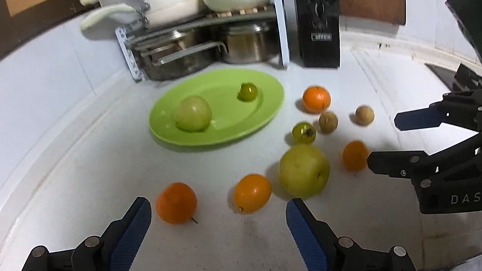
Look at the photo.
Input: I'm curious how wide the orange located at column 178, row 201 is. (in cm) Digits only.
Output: 4.0
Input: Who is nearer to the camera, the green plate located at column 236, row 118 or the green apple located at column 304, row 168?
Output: green apple
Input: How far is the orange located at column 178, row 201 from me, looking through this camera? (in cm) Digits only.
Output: 17.9
